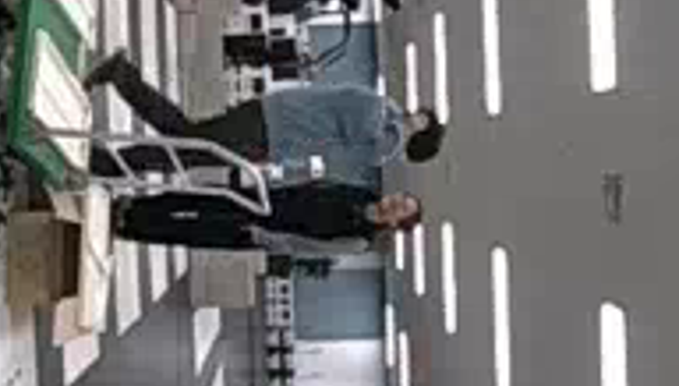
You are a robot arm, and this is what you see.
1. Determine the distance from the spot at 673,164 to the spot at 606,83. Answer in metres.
0.77 metres
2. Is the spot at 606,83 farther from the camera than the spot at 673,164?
Yes
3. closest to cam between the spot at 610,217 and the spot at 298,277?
The spot at 610,217
